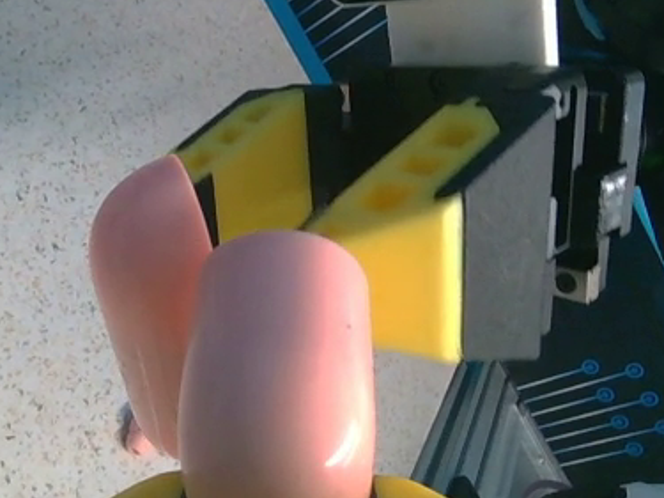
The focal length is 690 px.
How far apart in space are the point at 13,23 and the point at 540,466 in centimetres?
67.8

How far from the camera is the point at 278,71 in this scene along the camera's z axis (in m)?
0.640

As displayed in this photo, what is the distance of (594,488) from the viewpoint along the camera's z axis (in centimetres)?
47.8

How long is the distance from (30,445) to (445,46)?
244 millimetres

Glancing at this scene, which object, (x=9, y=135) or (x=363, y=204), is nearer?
(x=363, y=204)

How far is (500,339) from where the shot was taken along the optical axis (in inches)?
5.99

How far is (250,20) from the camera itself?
0.633 metres

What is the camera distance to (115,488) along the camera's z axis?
326 millimetres

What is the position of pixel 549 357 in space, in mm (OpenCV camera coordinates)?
(237, 119, 774)

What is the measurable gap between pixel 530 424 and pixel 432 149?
71.9 centimetres

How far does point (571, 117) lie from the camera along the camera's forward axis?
0.165 metres

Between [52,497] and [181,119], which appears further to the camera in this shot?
[181,119]

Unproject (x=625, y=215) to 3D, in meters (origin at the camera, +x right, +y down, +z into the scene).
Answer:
(0.074, -0.008, 0.181)

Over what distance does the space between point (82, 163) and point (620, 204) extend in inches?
12.07

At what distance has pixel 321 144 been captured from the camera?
20.0 centimetres

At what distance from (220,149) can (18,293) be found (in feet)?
0.639

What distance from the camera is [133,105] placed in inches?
17.73

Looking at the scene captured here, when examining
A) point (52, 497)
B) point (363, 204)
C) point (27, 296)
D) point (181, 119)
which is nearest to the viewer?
point (363, 204)

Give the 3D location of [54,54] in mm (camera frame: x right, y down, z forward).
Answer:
(-169, -118, 407)

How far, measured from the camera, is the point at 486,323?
0.147 meters

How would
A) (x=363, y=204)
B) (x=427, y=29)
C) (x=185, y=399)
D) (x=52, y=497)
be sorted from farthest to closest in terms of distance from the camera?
(x=52, y=497) > (x=427, y=29) > (x=363, y=204) > (x=185, y=399)

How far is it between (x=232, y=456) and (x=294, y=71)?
24.80 inches
